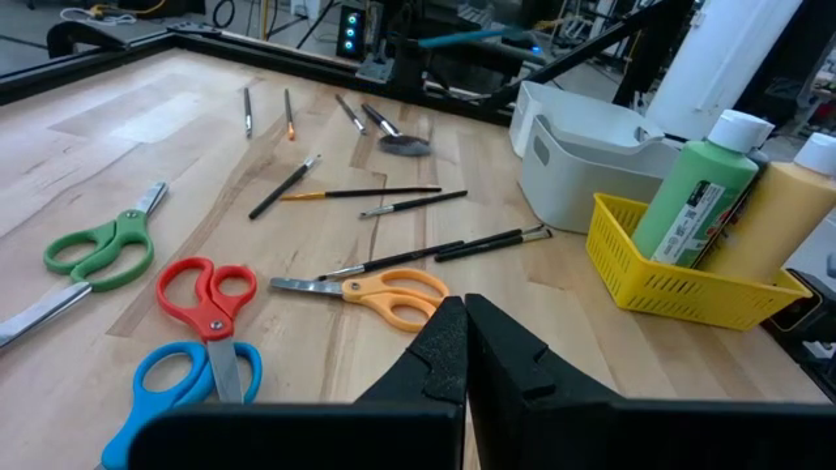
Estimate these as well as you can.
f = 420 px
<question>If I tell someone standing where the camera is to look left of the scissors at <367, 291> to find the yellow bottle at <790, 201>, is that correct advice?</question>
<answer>no</answer>
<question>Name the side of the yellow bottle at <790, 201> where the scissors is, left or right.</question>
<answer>left</answer>
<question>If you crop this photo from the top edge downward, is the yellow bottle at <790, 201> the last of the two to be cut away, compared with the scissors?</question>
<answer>no</answer>
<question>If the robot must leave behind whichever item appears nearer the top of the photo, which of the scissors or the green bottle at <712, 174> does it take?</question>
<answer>the scissors</answer>
